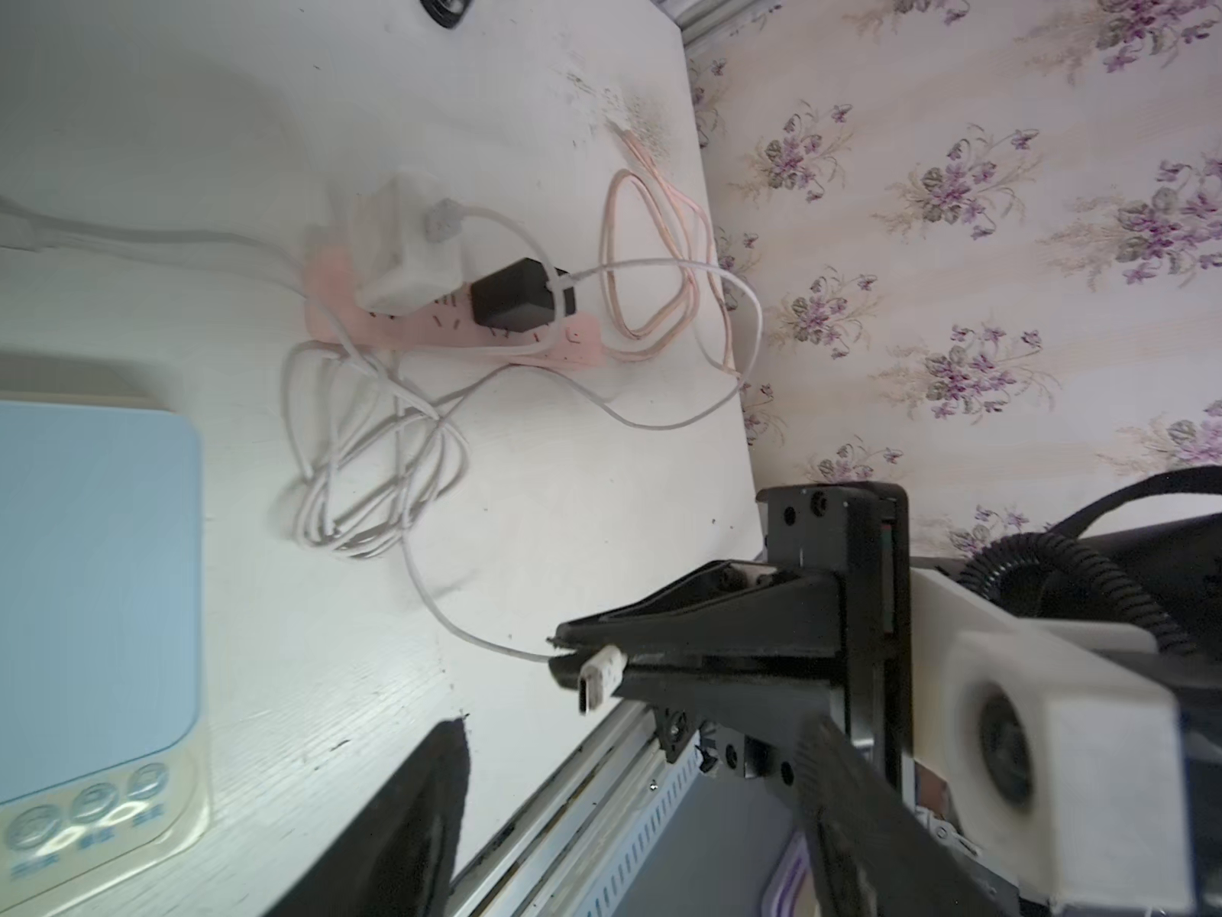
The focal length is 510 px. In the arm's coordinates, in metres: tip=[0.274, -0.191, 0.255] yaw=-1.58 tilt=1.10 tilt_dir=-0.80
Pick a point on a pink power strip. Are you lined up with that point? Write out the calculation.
Pink power strip: at (440, 326)
Where the gripper would land, going straight down: (206, 640)
Gap right in the picture ≈ 0.085 m
Gap up in the picture ≈ 0.169 m
Picture right, in the arm's axes = (cos(yaw), sin(yaw)) = (cos(-1.58), sin(-1.58)) = (-0.009, -1.000)
Picture up, in the arm's axes = (-sin(yaw), cos(yaw)) = (1.000, -0.009)
Move = gap right × picture right + gap up × picture up = 0.085 × (-0.009, -1.000) + 0.169 × (1.000, -0.009) = (0.168, -0.087) m
Target = tip + move = (0.274, -0.191) + (0.168, -0.087) = (0.442, -0.278) m
Length of the move = √(0.168² + (-0.087)²) = 0.189 m
Lined up (within 0.02 m)? 0.189 ≥ 0.02, so no
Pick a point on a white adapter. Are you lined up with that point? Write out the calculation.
White adapter: at (409, 269)
Where the gripper would land, going straight down: (206, 640)
Gap right in the picture ≈ 0.034 m
Gap up in the picture ≈ 0.161 m
Picture right, in the arm's axes = (cos(yaw), sin(yaw)) = (cos(-1.58), sin(-1.58)) = (-0.009, -1.000)
Picture up, in the arm's axes = (-sin(yaw), cos(yaw)) = (1.000, -0.009)
Move = gap right × picture right + gap up × picture up = 0.034 × (-0.009, -1.000) + 0.161 × (1.000, -0.009) = (0.161, -0.035) m
Target = tip + move = (0.274, -0.191) + (0.161, -0.035) = (0.435, -0.226) m
Length of the move = √(0.161² + (-0.035)²) = 0.165 m
Lined up (within 0.02 m)? 0.165 ≥ 0.02, so no
